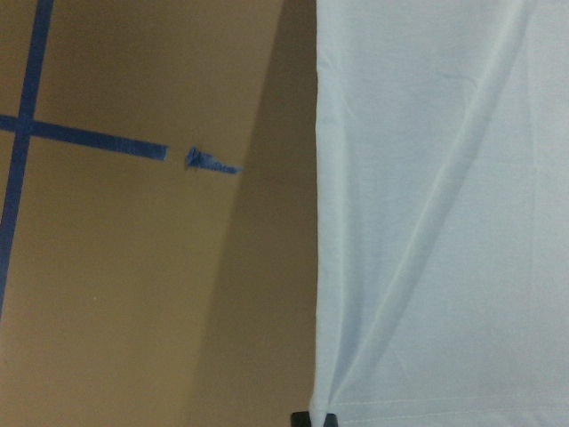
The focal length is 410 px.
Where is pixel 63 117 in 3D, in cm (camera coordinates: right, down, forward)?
(-14.0, -6.2, 26.2)

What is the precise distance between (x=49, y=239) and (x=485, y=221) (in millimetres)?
276

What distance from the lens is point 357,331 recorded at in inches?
8.69

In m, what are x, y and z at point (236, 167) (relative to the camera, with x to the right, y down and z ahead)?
(-0.031, -0.031, 0.264)

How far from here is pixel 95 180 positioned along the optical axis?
0.868 feet

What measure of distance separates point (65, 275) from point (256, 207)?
132mm

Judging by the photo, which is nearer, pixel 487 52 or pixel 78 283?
pixel 487 52

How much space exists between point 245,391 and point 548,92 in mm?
271

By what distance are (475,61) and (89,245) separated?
267 mm

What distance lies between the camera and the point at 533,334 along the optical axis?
0.842 feet

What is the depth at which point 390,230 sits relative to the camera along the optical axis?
0.232 meters

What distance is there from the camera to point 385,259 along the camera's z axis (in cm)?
23.0

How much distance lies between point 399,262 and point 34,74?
25.3cm

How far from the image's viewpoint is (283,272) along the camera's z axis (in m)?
0.269

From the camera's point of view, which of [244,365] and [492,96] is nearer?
[492,96]

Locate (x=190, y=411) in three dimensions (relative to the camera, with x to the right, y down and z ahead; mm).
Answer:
(-63, 130, 275)

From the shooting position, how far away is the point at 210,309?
0.271 m

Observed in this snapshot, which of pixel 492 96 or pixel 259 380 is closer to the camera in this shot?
pixel 492 96

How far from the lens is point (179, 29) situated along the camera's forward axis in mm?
259

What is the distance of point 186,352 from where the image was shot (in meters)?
0.273

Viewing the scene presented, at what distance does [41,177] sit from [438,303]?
25.9 centimetres
